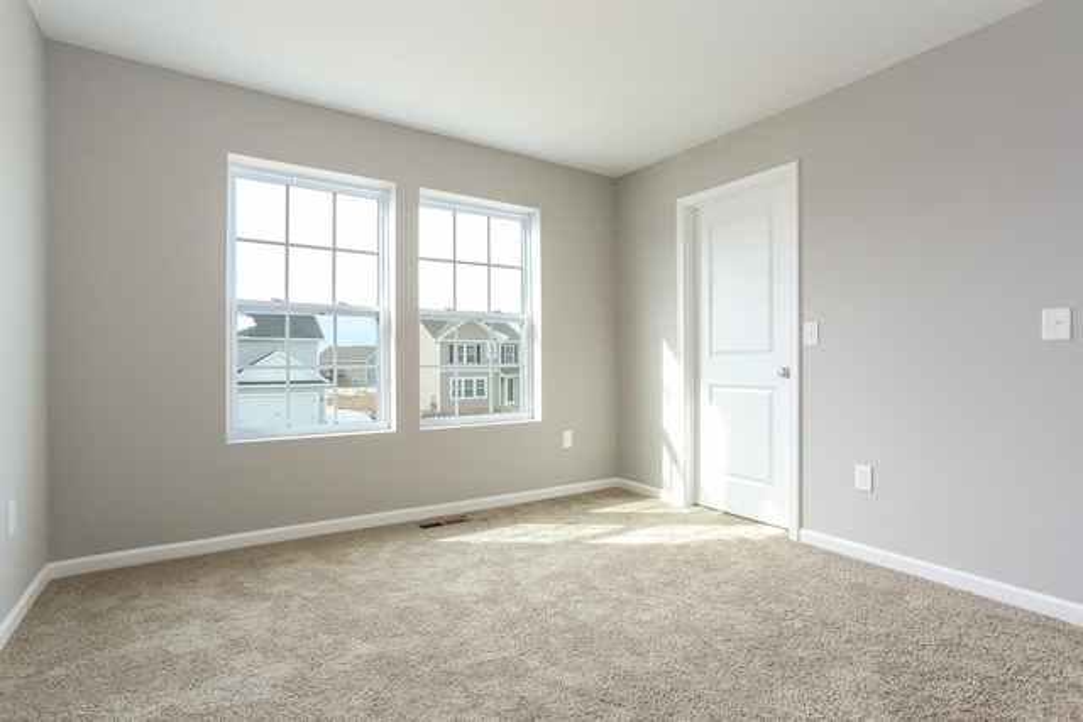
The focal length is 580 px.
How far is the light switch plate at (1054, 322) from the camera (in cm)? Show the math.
Endpoints: (1056, 307), (1056, 341)
Real size ≈ 13.6 cm
Apparent size = 341 − 307 = 34 px
Depth = focal length × real size / apparent size = 580 × 13.6 / 34 = 232.0 cm
